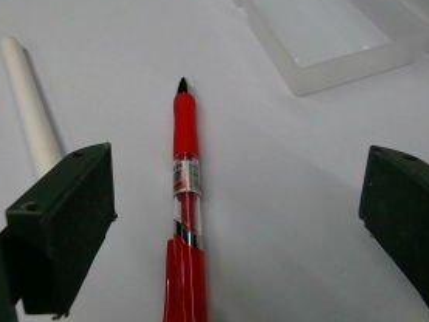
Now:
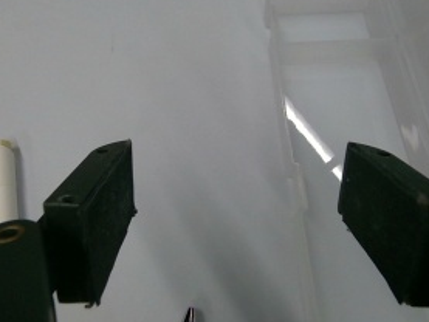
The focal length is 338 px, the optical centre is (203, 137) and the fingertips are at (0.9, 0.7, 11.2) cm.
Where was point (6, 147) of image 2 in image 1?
[16, 44]
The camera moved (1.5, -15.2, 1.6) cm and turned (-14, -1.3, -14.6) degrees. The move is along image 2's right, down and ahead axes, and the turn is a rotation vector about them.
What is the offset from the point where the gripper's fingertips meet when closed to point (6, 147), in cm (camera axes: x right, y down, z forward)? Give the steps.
In image 1: (16, 44)
Lens distortion: small
Without the rotation = (16, 44) rotated by (14, 1.3, 14.6) degrees = (47, -101)
Shift in y = -101 − 147 = -248 px
Pixels from centre = -101 − 137 = -238 px
Depth = (focal length × move down − pixels from centre × move ahead) / shift = (338 × (-15.2) − (-238) × 1.6) / (-248) = (-5137.6 − (-380.8)) / (-248) = -4756.8 / (-248) = 19.2 cm
Right of the camera = (x − centre x) × depth / focal length = (6 − 203) × 19.2 / 338 = -11.2 cm
Down from the camera = (y − centre y) × depth / focal length = (147 − 137) × 19.2 / 338 = 0.6 cm
From the fingertips = (right, down, depth) − fingertips = (-11.2, 0.6, 19.2) − (0.9, 0.7, 11.2) = (-12.1, -0.1, 8.0) cm
Between the fingers? no
